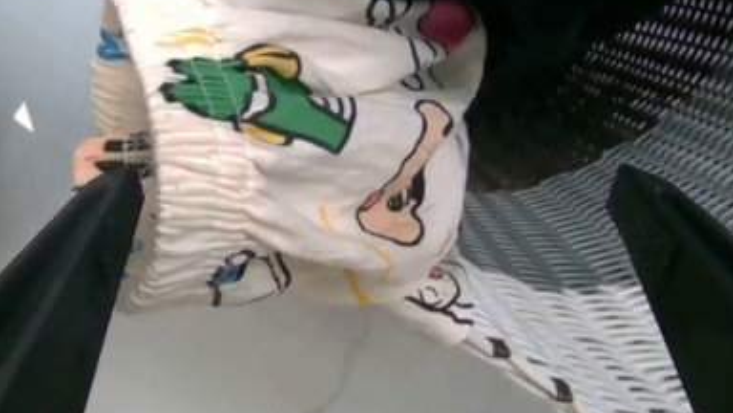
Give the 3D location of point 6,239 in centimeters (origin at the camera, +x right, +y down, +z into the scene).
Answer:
(-36.5, 3.4, 59.9)

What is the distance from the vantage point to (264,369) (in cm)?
76.1

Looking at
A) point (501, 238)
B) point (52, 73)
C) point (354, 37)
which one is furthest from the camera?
point (52, 73)

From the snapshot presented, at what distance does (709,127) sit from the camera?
53.9 cm

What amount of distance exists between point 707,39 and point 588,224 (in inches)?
9.28

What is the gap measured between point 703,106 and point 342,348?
480mm

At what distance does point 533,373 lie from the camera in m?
0.242

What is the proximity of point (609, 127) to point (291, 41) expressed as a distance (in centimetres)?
49.6

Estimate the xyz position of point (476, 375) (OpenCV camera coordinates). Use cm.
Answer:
(15.3, 23.6, 87.2)

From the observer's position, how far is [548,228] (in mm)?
496

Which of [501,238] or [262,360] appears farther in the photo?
[262,360]

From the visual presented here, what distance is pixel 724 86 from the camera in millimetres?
557

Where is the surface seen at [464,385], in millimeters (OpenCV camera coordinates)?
(137, 250, 875)

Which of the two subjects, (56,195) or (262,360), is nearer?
(56,195)

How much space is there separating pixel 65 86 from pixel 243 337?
347 millimetres

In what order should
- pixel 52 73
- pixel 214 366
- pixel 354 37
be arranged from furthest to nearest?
pixel 214 366, pixel 52 73, pixel 354 37

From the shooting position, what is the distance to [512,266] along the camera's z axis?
420 millimetres

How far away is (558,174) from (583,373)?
0.985 ft

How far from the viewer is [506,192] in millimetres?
557

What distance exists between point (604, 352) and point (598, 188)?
0.217m

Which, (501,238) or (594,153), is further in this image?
(594,153)

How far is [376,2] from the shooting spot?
175 mm

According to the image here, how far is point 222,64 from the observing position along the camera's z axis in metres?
0.161
